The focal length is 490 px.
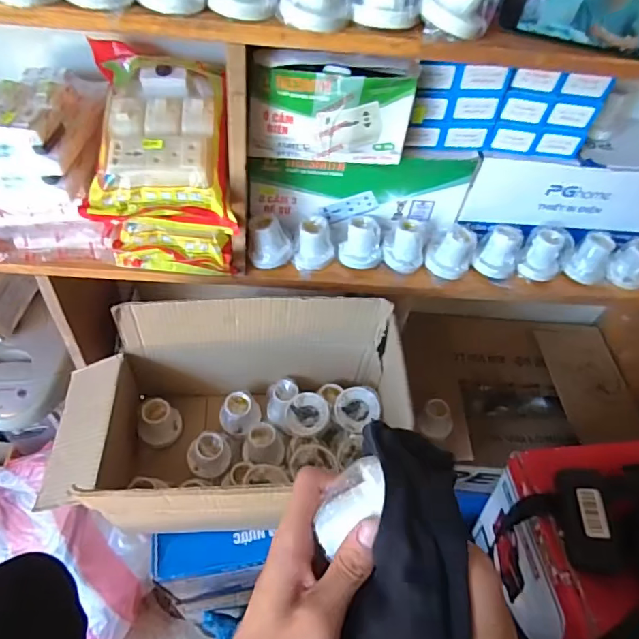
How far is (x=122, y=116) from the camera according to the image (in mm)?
512

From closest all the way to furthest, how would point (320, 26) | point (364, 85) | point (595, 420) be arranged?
point (320, 26) → point (364, 85) → point (595, 420)

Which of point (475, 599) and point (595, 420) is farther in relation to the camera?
point (595, 420)

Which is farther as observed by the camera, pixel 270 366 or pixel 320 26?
pixel 270 366

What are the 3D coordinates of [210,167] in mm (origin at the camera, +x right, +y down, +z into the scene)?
(-116, -161, 504)

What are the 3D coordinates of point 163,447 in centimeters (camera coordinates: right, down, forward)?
(-20.8, 17.0, 64.3)

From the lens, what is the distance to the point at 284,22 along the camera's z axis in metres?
0.39

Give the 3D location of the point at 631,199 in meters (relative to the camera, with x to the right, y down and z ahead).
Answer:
(0.408, -0.159, 0.655)

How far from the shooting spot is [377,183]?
2.022 ft

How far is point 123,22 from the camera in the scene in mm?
388

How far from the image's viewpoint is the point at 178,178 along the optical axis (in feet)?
1.61

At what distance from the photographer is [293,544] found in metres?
0.30

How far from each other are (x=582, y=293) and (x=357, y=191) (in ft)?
1.15

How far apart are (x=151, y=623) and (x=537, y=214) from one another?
3.264 feet

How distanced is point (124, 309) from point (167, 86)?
25.6 centimetres

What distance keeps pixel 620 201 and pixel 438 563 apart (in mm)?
584

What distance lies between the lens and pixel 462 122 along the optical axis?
22.34 inches

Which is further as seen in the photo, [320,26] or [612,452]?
[612,452]

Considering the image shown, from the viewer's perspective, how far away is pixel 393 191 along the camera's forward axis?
2.057ft

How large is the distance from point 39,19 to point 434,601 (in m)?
0.51

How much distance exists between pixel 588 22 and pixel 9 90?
0.59 metres

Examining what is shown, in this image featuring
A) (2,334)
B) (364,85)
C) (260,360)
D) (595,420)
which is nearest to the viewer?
(364,85)

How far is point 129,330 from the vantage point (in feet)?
1.85
